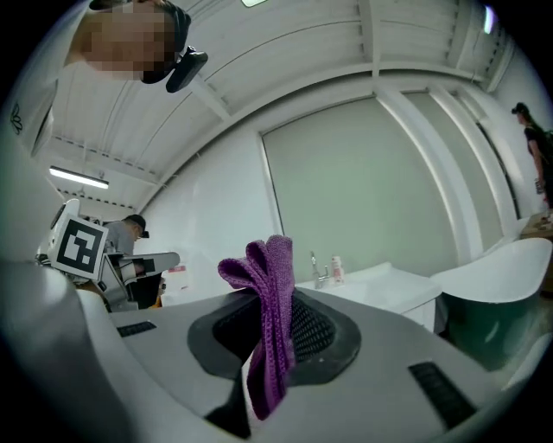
Question: Could you tell me how far apart the cloth at [269, 321] and the spot at pixel [166, 186] really are?
Answer: about 307.4 centimeters

Question: Please estimate how far the spot at pixel [300, 141] lies from the spot at pixel [228, 251].
Answer: about 139.7 centimeters

Question: What's the camera's distance to the cloth at [269, 321]?
Answer: about 8.0 centimeters

Question: How long would a straight line from the spot at pixel [368, 287] to the spot at pixel [353, 204] be?
Answer: about 68.9 centimeters

Question: How far does the camera sit from the spot at pixel [300, 141]?
Answer: about 130.7 centimeters

Question: Range to the spot at pixel [166, 186]?
Answer: about 210.1 centimeters

